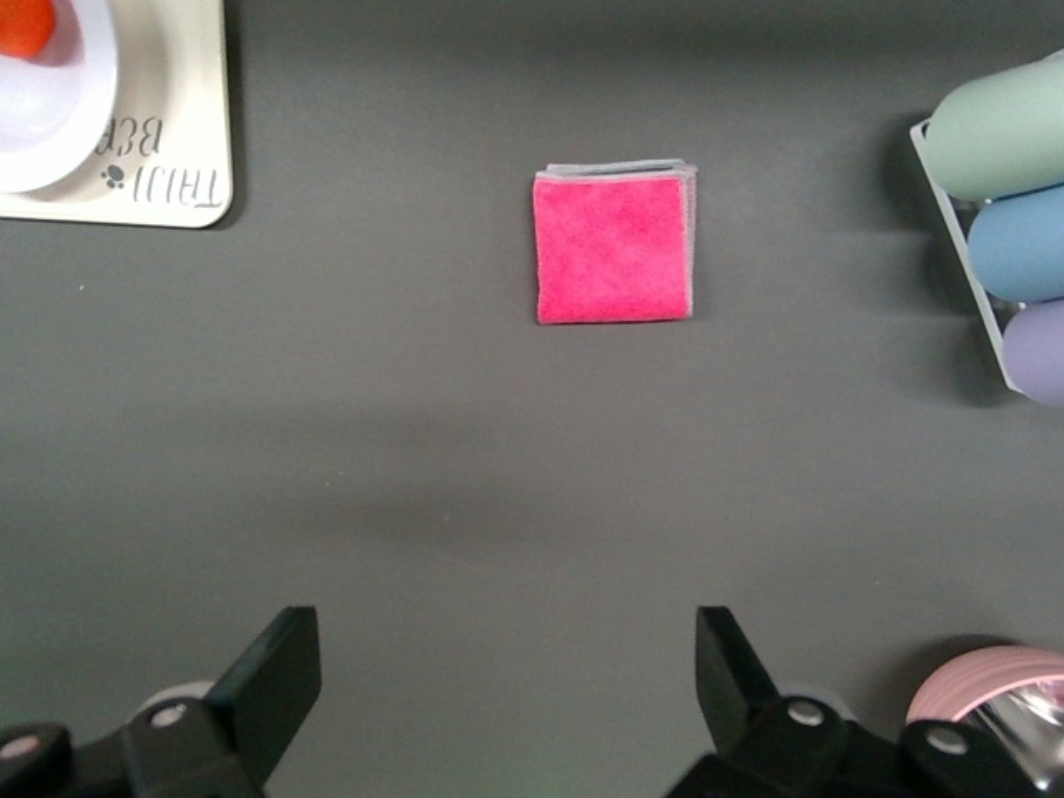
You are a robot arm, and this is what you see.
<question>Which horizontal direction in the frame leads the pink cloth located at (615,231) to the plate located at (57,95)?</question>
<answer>Left.</answer>
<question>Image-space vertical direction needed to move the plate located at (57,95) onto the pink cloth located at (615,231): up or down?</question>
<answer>Down.</answer>
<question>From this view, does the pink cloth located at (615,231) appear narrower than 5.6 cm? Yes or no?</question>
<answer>No.</answer>
